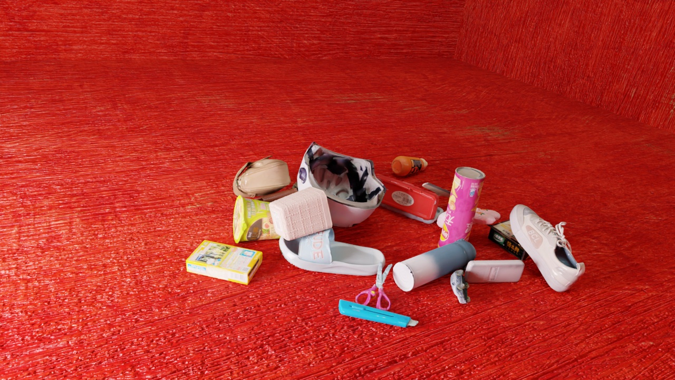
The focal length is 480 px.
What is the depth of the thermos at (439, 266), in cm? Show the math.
Edges: (394, 280), (475, 249)
Physical size across the view ≈ 19.4 cm
Size in the image = sqrt((475 - 394)^2 + (280 - 249)^2) = 87 px
Distance from the camera = focal length * physical size / size in the image = 480 * 19.4 / 87 = 107.0 cm
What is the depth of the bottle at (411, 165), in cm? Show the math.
Edges: (391, 163), (426, 166)
Physical size across the view ≈ 11.7 cm
Size in the image = sqrt((426 - 391)^2 + (166 - 163)^2) = 35 px
Distance from the camera = focal length * physical size / size in the image = 480 * 11.7 / 35 = 160.5 cm
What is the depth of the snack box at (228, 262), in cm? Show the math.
Edges: (190, 254), (258, 268)
Physical size across the view ≈ 14.8 cm
Size in the image = sqrt((258 - 190)^2 + (268 - 254)^2) = 69 px
Distance from the camera = focal length * physical size / size in the image = 480 * 14.8 / 69 = 103.0 cm
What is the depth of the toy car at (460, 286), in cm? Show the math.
Edges: (455, 271), (465, 303)
Physical size across the view ≈ 7.4 cm
Size in the image = sqrt((465 - 455)^2 + (303 - 271)^2) = 34 px
Distance from the camera = focal length * physical size / size in the image = 480 * 7.4 / 34 = 104.5 cm
